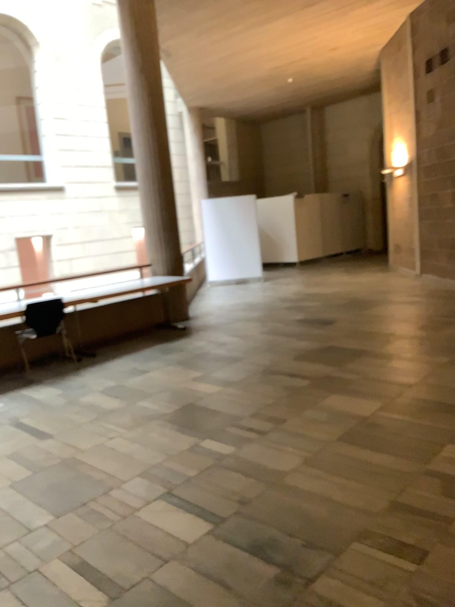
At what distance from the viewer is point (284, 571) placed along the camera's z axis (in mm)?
2131

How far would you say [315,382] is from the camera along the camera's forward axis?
14.5ft

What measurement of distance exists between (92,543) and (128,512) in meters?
0.27

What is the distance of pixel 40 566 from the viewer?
7.61ft

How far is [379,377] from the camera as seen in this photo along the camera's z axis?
4387 mm

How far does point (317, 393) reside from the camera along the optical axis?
4156 millimetres

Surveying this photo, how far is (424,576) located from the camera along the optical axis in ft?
6.71

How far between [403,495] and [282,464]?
0.72m

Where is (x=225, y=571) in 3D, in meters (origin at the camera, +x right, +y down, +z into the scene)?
(-0.01, 1.14, 2.17)

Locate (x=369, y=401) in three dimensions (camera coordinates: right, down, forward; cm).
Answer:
(108, 75, 390)

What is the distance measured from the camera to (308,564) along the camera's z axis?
2.16 meters

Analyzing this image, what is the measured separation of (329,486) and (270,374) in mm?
2001

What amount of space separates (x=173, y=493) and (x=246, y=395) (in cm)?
152

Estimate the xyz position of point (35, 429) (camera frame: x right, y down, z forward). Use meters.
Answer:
(-1.49, 0.98, 3.94)

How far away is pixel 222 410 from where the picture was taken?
3998 mm

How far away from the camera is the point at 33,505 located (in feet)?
9.36

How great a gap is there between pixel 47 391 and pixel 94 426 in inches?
47.4
